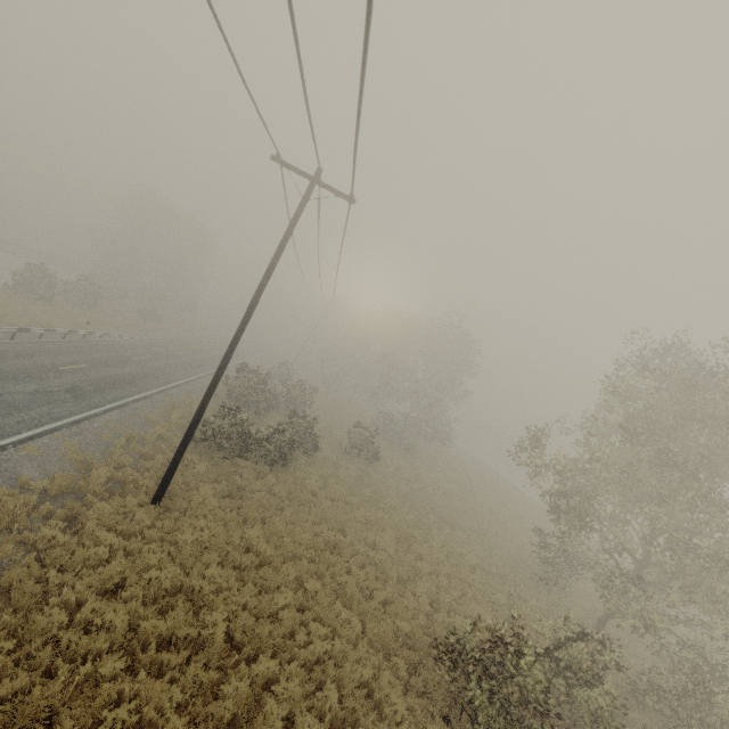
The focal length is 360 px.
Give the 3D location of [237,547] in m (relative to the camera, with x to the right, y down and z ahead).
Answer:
(-4.13, 5.94, 11.85)

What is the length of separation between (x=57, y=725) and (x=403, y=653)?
7637 mm

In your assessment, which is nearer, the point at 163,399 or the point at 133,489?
the point at 133,489

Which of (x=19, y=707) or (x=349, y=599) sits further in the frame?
(x=349, y=599)

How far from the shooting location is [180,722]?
20.7 feet

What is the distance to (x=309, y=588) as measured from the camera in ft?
36.7

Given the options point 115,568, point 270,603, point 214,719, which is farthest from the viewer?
point 270,603

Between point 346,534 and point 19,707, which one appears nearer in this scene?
point 19,707

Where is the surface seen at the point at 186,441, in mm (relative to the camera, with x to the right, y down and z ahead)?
(-5853, 2525, 11969)

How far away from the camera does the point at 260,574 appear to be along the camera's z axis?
1100cm

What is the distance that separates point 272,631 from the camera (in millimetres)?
8938

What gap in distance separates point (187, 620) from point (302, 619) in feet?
10.9

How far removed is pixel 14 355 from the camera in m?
17.8

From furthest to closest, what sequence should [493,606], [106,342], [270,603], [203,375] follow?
[203,375] → [106,342] → [493,606] → [270,603]

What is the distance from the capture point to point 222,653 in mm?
8016

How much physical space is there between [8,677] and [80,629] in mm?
1144

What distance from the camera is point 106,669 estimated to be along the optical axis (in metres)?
6.68

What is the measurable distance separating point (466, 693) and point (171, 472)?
10.4 meters

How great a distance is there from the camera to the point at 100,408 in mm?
16703

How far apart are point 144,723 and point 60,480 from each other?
714 centimetres
